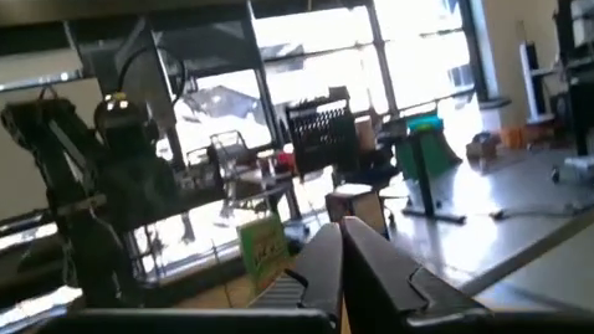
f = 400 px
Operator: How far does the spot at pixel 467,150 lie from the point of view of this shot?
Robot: 15.1ft
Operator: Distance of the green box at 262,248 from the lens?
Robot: 2.2ft
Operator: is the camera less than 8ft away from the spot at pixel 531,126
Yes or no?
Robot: No
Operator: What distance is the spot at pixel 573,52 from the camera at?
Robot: 10.4ft
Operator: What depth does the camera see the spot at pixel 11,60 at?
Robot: 9.7ft
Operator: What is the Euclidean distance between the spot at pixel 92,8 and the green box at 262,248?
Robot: 11.1ft
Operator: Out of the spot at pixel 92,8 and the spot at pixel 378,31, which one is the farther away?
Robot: The spot at pixel 378,31
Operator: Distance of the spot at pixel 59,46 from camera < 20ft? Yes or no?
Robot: Yes
